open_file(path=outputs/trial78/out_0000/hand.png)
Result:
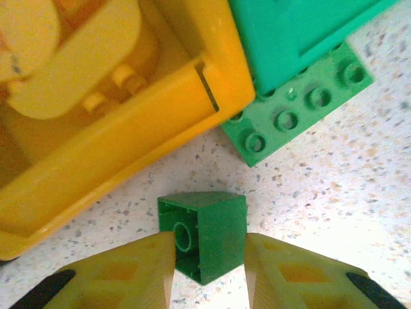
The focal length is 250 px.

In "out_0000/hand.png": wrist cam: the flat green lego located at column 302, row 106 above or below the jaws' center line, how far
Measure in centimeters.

Nudge it 4.3 cm up.

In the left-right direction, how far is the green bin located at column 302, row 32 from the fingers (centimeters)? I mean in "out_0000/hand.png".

It's 2.9 cm to the right.

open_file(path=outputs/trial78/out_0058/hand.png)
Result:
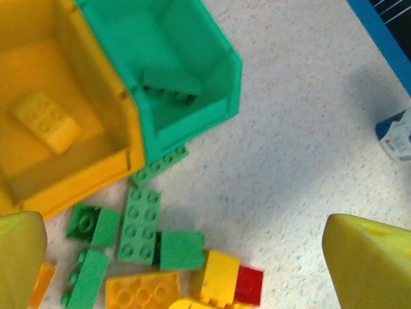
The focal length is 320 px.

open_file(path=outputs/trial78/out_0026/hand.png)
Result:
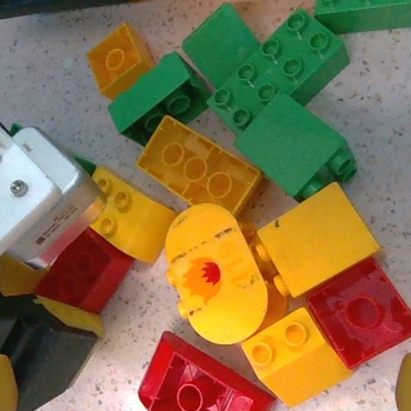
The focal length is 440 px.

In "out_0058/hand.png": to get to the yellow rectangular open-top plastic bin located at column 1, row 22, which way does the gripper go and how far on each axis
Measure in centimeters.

15.9 cm to the left, 2.1 cm up and 20.7 cm forward.

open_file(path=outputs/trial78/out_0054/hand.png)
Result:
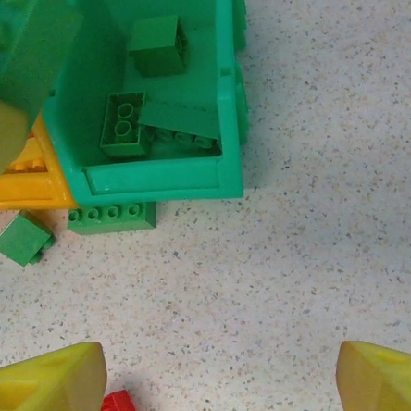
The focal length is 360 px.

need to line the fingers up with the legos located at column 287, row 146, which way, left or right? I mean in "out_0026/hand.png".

Pretty sure it's right.

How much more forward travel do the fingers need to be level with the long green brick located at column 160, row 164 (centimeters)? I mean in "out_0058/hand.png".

Approx. 18.6 cm.

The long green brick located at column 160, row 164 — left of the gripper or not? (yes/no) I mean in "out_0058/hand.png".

Yes

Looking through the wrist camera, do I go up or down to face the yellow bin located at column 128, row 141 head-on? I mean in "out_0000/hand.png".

Needs to go up.

